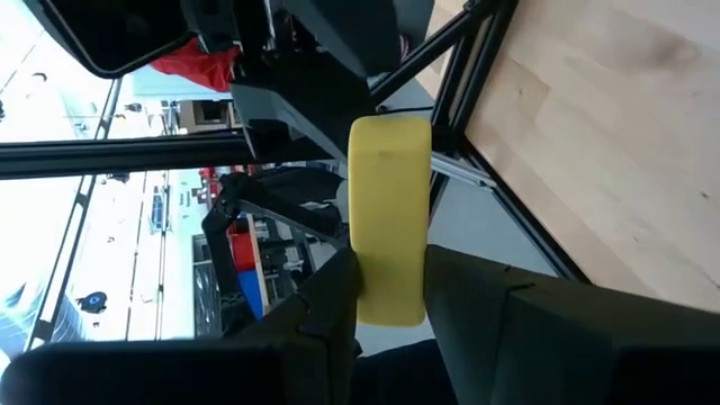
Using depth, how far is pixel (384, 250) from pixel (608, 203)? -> 37.4 centimetres
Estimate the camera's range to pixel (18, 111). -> 352.6 centimetres
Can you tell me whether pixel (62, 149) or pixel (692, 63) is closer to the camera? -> Pixel (692, 63)
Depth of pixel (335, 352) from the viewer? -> 6.6 centimetres
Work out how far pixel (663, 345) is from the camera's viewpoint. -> 3.5 centimetres
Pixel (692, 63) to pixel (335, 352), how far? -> 38.5 centimetres
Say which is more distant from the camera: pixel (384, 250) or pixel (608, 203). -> Pixel (608, 203)
